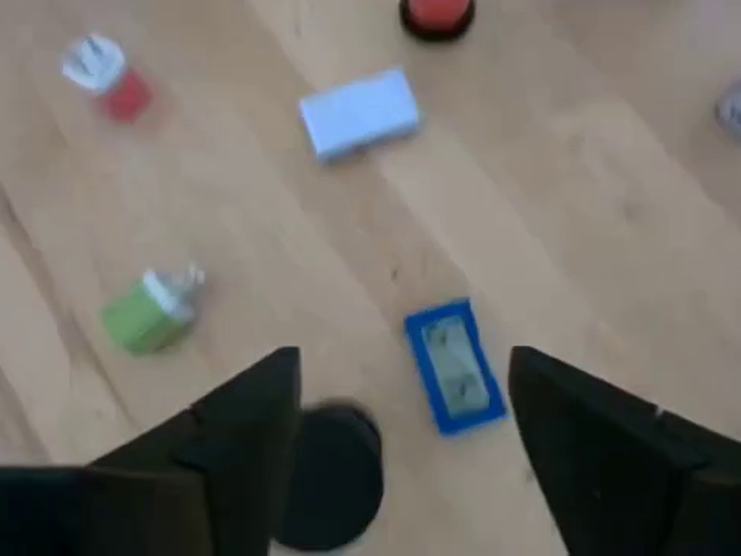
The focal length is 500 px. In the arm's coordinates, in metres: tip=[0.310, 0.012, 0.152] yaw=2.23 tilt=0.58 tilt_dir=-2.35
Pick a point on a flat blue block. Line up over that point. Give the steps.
Flat blue block: at (454, 368)
Spot straight below the gripper: (402, 379)
Gap right in the image ≈ 0.026 m
Gap up in the image ≈ 0.005 m
Image right, in the arm's axes = (cos(yaw), sin(yaw)) = (cos(2.23), sin(2.23)) = (-0.612, 0.790)
Image up, in the arm's axes = (-sin(yaw), cos(yaw)) = (-0.790, -0.612)
Move = gap right * image right + gap up * image up = 0.026 * (-0.612, 0.790) + 0.005 * (-0.790, -0.612) = (-0.020, 0.017) m
Goal = tip + move = (0.310, 0.012) + (-0.020, 0.017) = (0.290, 0.029) m
Length of the move = sqrt((-0.020)^2 + 0.017^2) = 0.026 m
Already lined up (within 0.02 m)? 0.026 >= 0.02, so no
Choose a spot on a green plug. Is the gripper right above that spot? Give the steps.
Green plug: at (148, 309)
Spot straight below the gripper: (402, 379)
Gap right in the image ≈ -0.124 m
Gap up in the image ≈ 0.033 m
Image right, in the arm's axes = (cos(yaw), sin(yaw)) = (cos(2.23), sin(2.23)) = (-0.612, 0.790)
Image up, in the arm's axes = (-sin(yaw), cos(yaw)) = (-0.790, -0.612)
Move = gap right * image right + gap up * image up = -0.124 * (-0.612, 0.790) + 0.033 * (-0.790, -0.612) = (0.050, -0.118) m
Goal = tip + move = (0.310, 0.012) + (0.050, -0.118) = (0.360, -0.106) m
Length of the move = sqrt(0.050^2 + (-0.118)^2) = 0.128 m
Lined up (within 0.02 m)? 0.128 >= 0.02, so no
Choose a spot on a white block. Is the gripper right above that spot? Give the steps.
White block: at (360, 113)
Spot straight below the gripper: (402, 379)
Gap right in the image ≈ -0.021 m
Gap up in the image ≈ 0.145 m
Image right, in the arm's axes = (cos(yaw), sin(yaw)) = (cos(2.23), sin(2.23)) = (-0.612, 0.790)
Image up, in the arm's axes = (-sin(yaw), cos(yaw)) = (-0.790, -0.612)
Move = gap right * image right + gap up * image up = -0.021 * (-0.612, 0.790) + 0.145 * (-0.790, -0.612) = (-0.102, -0.105) m
Goal = tip + move = (0.310, 0.012) + (-0.102, -0.105) = (0.208, -0.093) m
Length of the move = sqrt((-0.102)^2 + (-0.105)^2) = 0.146 m
Lined up (within 0.02 m)? 0.146 >= 0.02, so no
